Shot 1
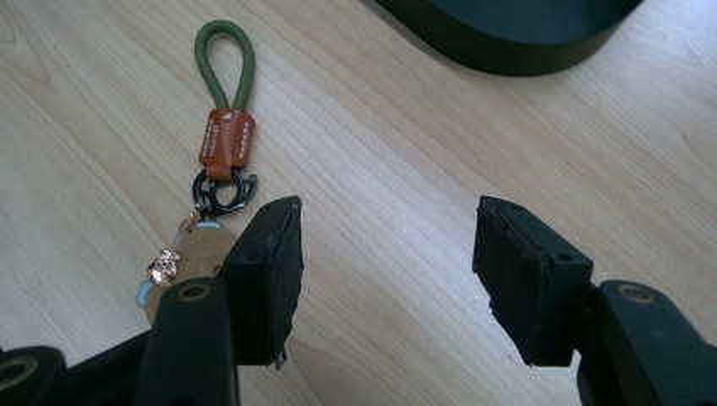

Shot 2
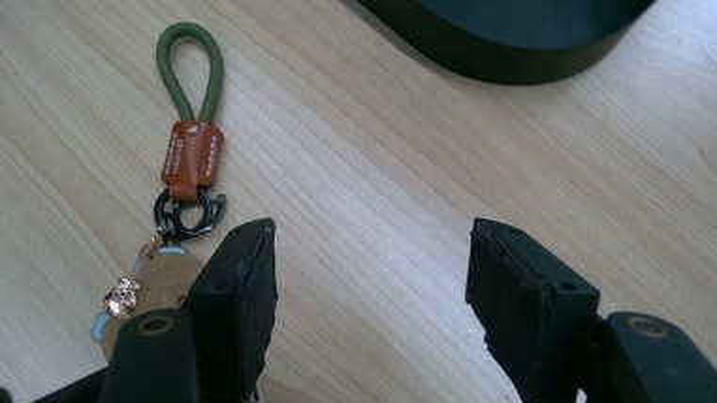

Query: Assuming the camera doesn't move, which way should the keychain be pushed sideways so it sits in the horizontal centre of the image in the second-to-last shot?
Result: Right
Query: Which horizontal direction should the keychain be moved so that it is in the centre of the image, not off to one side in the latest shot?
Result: Right
